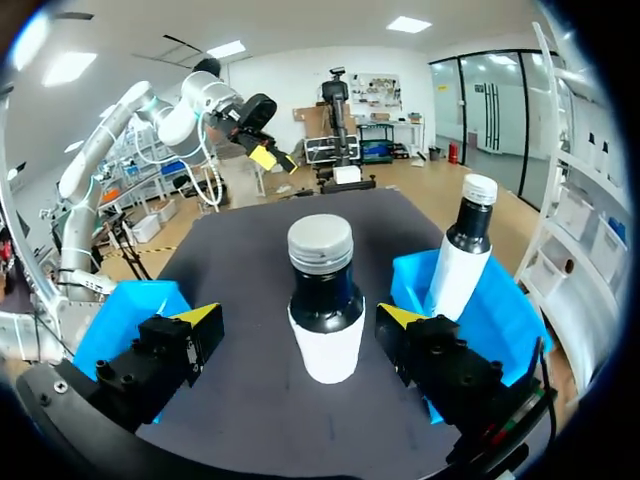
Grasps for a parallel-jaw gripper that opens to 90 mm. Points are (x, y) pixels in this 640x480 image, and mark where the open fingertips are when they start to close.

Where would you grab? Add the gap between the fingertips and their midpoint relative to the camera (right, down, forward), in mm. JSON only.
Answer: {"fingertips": [[278, 279], [369, 269]], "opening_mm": 60, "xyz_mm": [10, 26, 134]}

